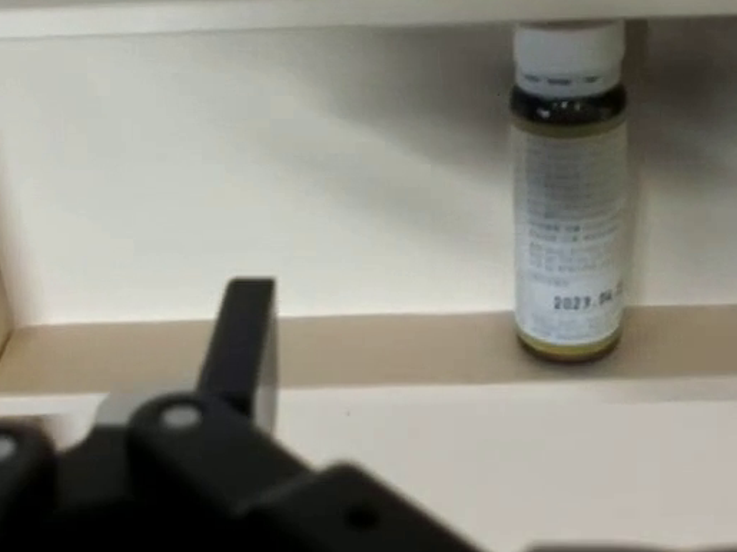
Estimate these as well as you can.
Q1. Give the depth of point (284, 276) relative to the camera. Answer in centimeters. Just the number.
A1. 25.2

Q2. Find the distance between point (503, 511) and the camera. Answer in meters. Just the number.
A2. 0.286

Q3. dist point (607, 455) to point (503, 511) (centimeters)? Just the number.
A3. 3.3

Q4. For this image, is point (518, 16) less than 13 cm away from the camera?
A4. No.

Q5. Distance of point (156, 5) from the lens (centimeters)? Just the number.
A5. 19.3

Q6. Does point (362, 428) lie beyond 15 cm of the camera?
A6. Yes.

